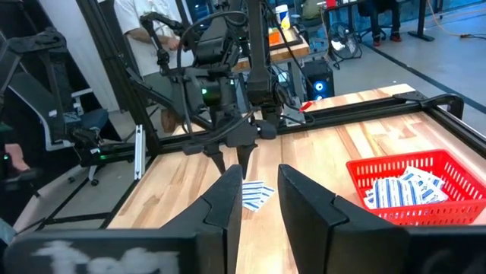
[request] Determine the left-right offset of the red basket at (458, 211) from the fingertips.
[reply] 27.0 centimetres right.
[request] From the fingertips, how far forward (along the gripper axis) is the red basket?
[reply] 16.6 centimetres.
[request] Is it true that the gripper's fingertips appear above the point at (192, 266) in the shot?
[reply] Yes.
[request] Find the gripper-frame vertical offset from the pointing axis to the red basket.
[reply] 14.8 centimetres down.
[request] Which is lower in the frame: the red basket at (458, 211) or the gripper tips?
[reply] The red basket at (458, 211).
